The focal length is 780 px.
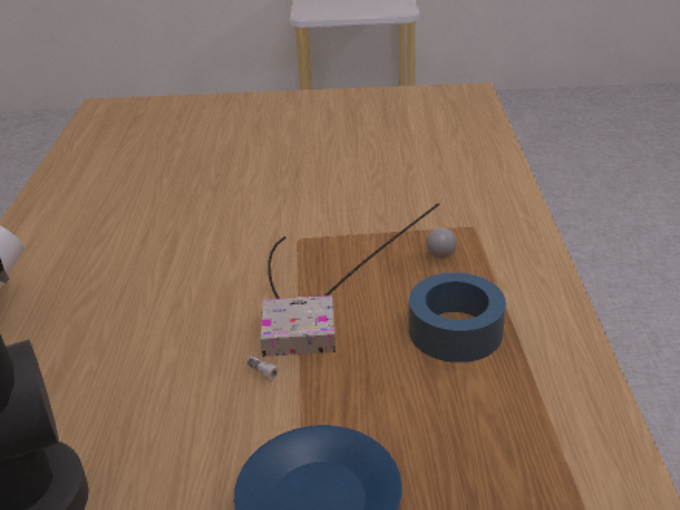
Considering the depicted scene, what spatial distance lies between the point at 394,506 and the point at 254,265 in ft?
1.533

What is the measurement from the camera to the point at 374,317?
989 millimetres

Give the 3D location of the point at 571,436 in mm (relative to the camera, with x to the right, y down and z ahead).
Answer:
(240, 189, 809)

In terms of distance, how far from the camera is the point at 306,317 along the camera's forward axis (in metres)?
0.949

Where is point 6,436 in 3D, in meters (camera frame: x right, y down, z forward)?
(-0.279, 0.152, 0.660)

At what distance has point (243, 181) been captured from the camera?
1.310 m

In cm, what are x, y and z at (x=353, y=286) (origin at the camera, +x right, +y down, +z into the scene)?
(1.8, 4.2, 104.6)

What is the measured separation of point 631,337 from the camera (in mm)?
1878

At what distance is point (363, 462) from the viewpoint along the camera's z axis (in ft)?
2.560

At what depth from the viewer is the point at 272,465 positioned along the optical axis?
78.2 cm

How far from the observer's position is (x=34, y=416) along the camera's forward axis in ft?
2.181

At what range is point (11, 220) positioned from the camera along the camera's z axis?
1236mm

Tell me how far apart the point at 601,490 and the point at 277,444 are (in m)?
0.321

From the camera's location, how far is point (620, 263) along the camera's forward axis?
2.137 metres

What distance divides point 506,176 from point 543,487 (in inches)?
25.16
